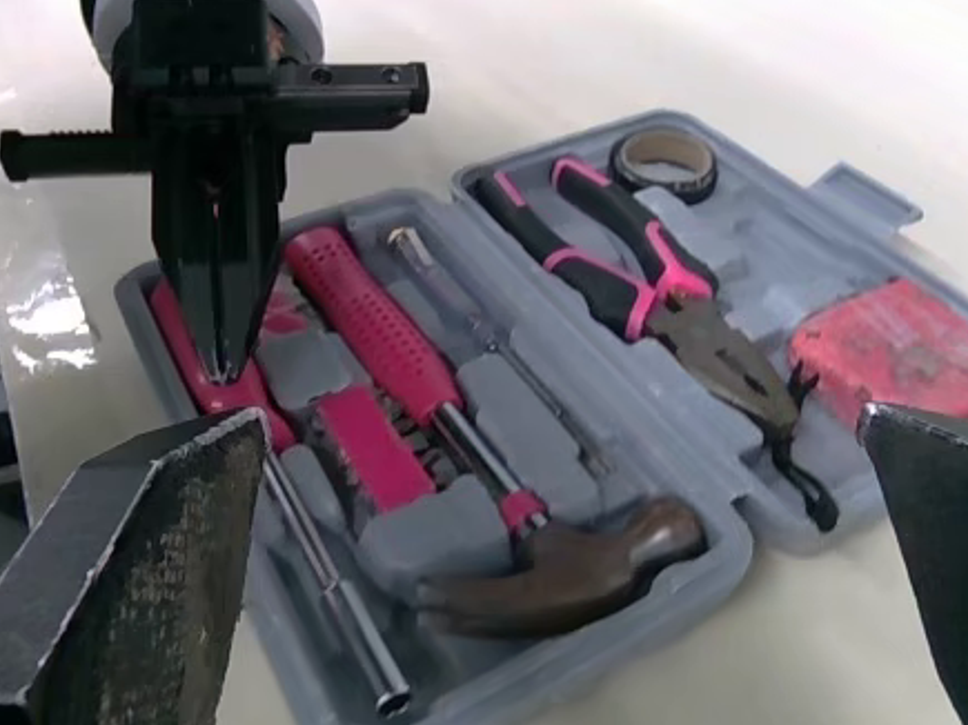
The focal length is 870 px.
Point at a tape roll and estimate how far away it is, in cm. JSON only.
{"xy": [666, 161], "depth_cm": 35.8}
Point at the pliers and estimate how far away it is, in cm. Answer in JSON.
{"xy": [648, 283], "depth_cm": 30.1}
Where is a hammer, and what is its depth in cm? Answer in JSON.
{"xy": [559, 570], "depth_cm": 21.5}
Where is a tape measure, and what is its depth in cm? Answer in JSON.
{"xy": [893, 352], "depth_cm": 26.6}
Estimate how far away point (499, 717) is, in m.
0.194
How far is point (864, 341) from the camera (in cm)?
26.9
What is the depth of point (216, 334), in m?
0.225
